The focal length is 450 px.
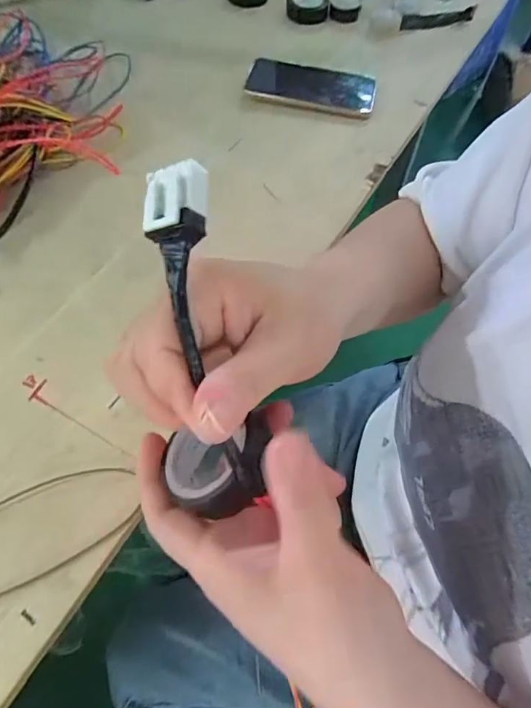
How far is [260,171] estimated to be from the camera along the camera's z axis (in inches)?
20.25

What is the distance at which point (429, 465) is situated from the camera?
10.40 inches

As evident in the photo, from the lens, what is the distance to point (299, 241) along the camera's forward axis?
1.540 ft

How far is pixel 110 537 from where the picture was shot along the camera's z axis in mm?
307

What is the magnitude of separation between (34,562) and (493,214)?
365 mm

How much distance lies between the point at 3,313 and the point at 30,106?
21.8cm

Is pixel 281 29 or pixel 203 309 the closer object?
pixel 203 309

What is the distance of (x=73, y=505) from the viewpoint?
319 mm

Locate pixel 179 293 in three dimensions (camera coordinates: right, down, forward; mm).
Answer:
(-31, -22, 162)

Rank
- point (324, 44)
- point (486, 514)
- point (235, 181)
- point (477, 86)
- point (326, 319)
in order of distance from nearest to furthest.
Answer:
1. point (326, 319)
2. point (486, 514)
3. point (235, 181)
4. point (324, 44)
5. point (477, 86)

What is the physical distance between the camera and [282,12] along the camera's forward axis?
0.700 meters

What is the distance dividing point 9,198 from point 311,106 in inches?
14.20

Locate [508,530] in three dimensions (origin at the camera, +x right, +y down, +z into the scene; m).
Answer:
(0.122, 0.089, 0.218)

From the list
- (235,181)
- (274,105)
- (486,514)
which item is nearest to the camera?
(486,514)

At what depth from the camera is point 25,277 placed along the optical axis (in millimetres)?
428

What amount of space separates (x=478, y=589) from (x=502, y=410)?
0.094 m

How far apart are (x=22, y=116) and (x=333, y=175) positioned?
32.6cm

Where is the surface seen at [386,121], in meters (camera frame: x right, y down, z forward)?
(0.151, -0.288, 0.555)

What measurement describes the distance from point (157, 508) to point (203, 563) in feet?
0.106

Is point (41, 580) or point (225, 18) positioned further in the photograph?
point (225, 18)

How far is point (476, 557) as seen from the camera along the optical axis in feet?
0.749

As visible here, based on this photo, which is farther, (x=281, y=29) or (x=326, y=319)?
(x=281, y=29)

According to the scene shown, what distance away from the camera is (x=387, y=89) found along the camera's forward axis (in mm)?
587
